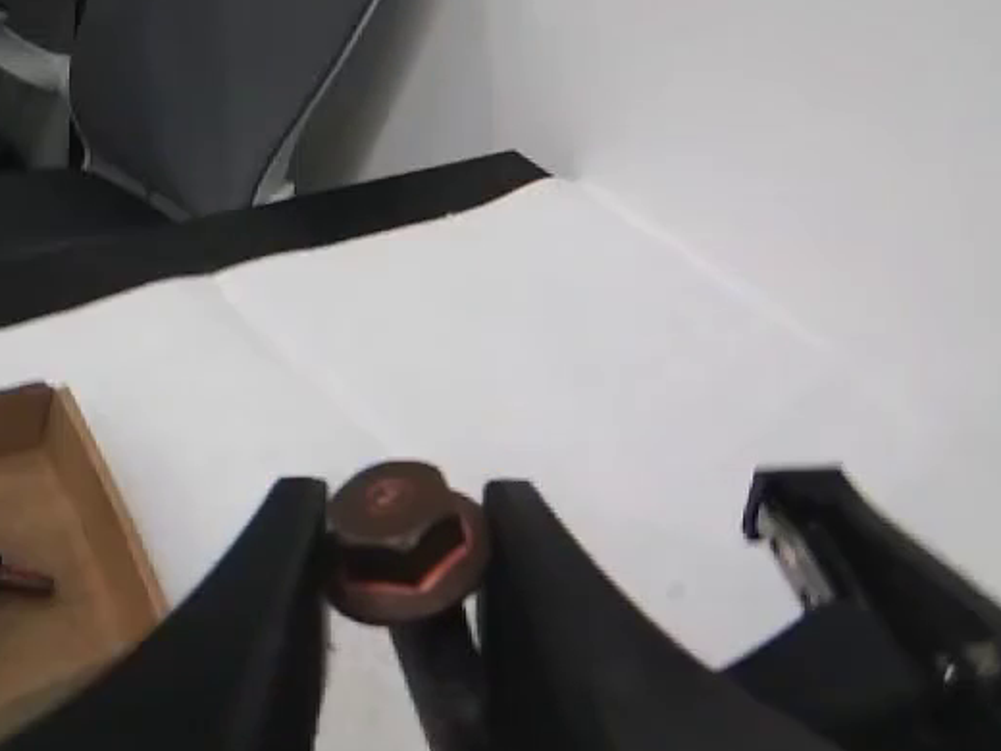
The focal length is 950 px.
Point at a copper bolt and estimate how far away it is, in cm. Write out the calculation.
Location: (389, 543)
Opposite edges: (407, 461), (407, 622)
Size in the image = 622 - 461 = 161 px
Physical size ≈ 1.8 cm
Depth = focal length × physical size / size in the image = 950 × 1.8 / 161 = 10.6 cm
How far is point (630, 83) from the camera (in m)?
0.808
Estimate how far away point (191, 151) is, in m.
1.059
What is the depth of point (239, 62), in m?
0.984
